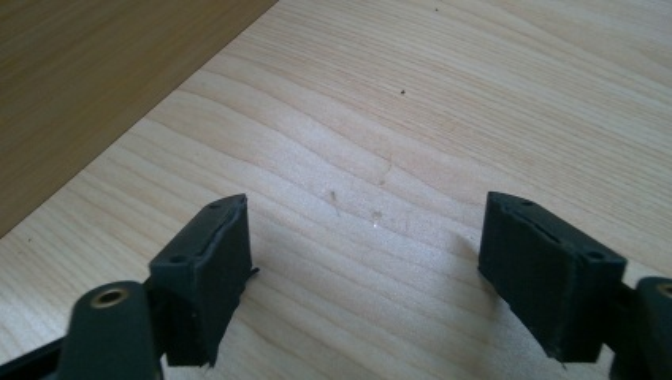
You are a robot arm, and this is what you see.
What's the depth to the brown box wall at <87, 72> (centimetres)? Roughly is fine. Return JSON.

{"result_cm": 11}

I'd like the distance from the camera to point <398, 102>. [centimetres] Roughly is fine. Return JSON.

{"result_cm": 14}

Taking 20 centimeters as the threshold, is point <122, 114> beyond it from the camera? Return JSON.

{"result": false}

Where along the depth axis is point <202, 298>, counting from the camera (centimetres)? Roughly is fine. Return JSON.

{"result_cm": 6}

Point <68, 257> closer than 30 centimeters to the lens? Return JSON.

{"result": true}

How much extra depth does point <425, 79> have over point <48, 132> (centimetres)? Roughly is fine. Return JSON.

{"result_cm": 4}

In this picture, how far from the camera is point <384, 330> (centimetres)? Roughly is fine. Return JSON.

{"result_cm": 10}

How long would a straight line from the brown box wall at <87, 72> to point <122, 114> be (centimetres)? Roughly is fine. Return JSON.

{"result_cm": 2}

